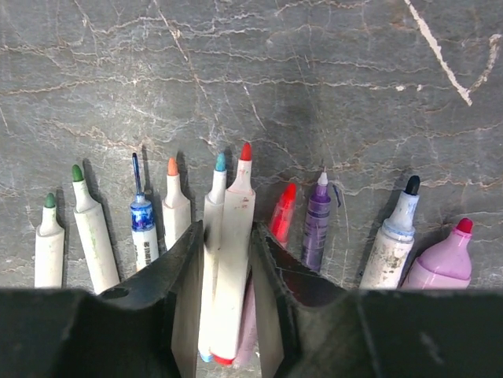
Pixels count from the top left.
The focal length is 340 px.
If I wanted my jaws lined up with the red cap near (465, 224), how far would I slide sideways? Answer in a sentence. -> My estimate is 10 cm right.
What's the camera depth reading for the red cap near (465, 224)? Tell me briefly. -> Around 14 cm.
